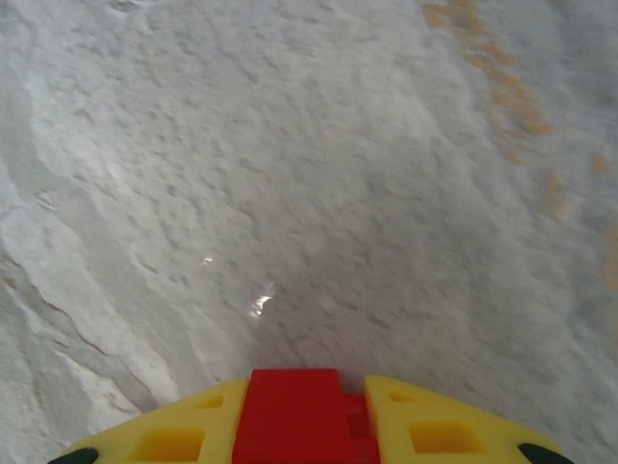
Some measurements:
The photo places the small red plastic lego brick at (x=289, y=445) at a depth of 67 mm.
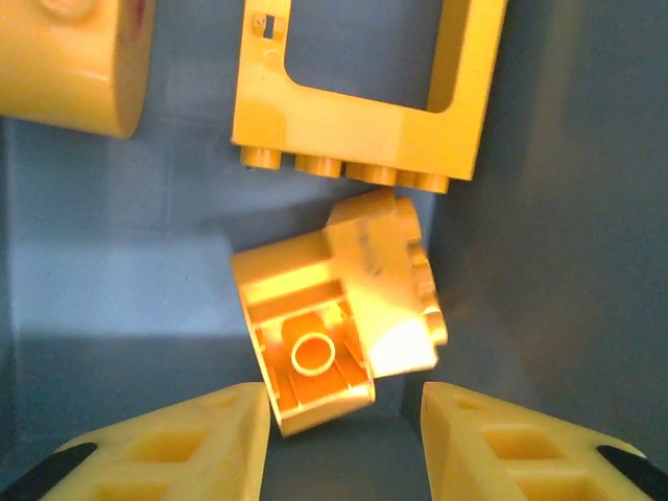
The photo places the yellow brick at (x=334, y=324) at a depth of 125 mm.
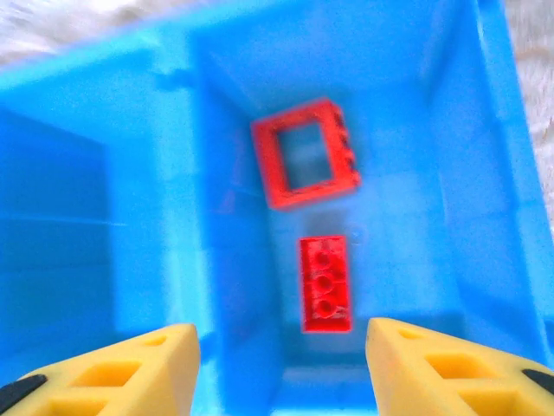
The photo places the red brick at (x=325, y=284) at a depth of 234 mm.
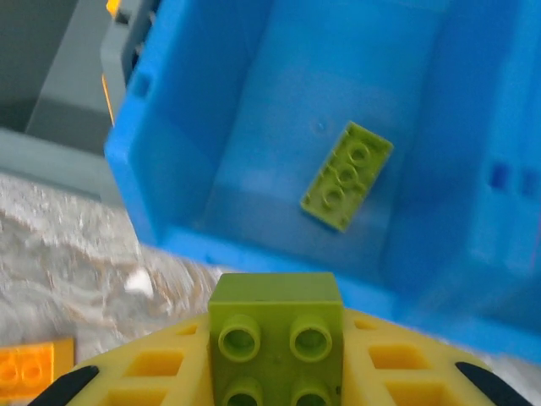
The photo places the spot at (x=164, y=189) at a depth of 168 mm.
